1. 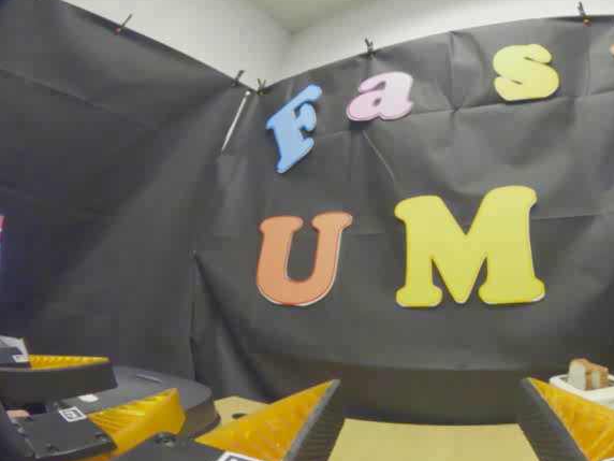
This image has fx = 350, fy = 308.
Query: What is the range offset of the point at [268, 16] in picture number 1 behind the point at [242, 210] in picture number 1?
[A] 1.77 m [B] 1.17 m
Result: [B] 1.17 m
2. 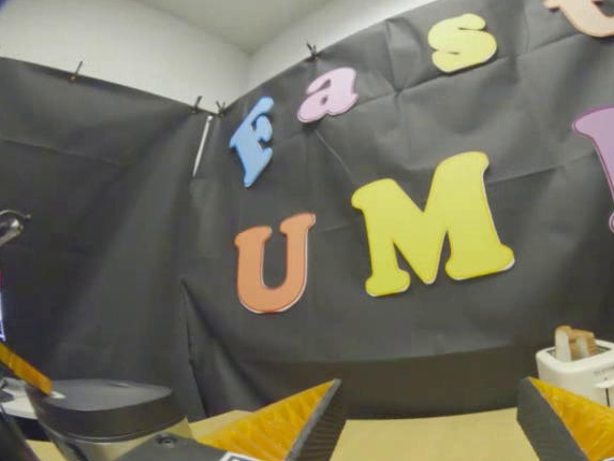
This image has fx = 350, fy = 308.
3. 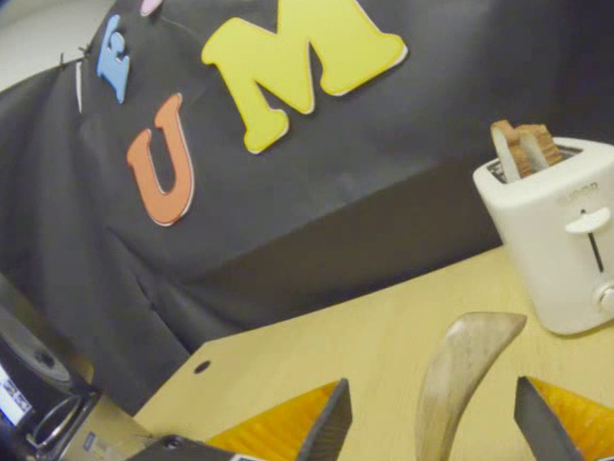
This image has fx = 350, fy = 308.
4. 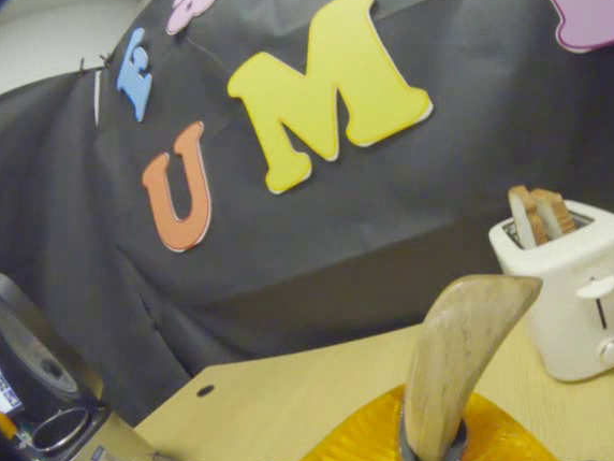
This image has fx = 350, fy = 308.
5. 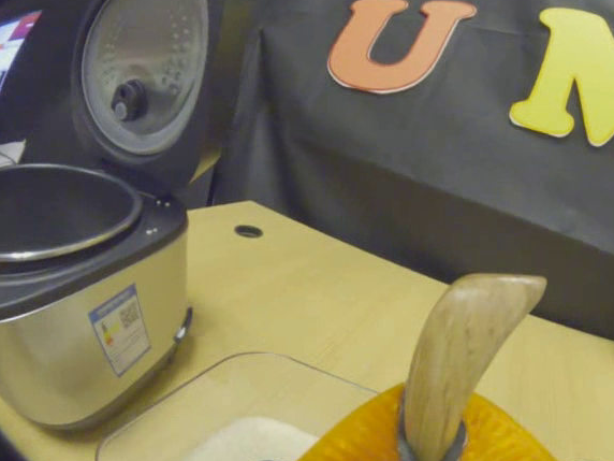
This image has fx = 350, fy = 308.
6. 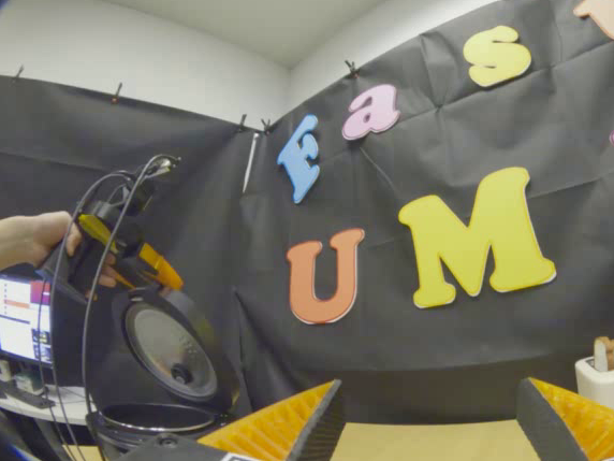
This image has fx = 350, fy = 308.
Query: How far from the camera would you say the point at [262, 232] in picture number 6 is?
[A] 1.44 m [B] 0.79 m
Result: [A] 1.44 m
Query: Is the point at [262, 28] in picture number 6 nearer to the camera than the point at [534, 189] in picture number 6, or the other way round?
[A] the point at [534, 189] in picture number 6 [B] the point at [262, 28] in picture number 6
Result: [A] the point at [534, 189] in picture number 6
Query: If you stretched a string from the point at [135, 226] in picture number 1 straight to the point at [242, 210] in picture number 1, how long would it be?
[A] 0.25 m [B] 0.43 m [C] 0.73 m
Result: [B] 0.43 m
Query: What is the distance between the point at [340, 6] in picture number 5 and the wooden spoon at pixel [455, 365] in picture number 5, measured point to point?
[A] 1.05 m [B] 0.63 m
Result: [A] 1.05 m
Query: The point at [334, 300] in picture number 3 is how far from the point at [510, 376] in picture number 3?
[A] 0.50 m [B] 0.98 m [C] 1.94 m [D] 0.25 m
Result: [A] 0.50 m
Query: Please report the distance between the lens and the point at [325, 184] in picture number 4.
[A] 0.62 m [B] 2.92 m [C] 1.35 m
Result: [A] 0.62 m
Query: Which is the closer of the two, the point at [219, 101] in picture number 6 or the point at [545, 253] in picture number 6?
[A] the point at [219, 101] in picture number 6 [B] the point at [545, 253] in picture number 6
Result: [B] the point at [545, 253] in picture number 6
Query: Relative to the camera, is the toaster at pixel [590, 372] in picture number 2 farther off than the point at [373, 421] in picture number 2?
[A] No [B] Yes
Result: [A] No
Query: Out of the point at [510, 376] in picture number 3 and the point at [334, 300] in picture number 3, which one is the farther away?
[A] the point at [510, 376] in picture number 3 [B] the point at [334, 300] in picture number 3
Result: [B] the point at [334, 300] in picture number 3
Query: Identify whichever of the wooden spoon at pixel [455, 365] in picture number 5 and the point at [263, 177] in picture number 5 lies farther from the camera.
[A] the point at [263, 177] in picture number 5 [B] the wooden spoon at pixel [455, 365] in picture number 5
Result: [A] the point at [263, 177] in picture number 5
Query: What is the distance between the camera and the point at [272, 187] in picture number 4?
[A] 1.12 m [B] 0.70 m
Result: [B] 0.70 m
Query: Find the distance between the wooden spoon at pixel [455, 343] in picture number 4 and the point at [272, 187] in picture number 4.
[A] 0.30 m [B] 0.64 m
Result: [B] 0.64 m
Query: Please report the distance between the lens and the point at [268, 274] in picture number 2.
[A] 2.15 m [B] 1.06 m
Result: [B] 1.06 m
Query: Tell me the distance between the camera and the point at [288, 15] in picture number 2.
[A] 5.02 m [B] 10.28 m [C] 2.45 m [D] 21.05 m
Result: [C] 2.45 m
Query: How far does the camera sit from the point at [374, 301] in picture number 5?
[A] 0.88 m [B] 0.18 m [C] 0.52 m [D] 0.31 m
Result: [C] 0.52 m
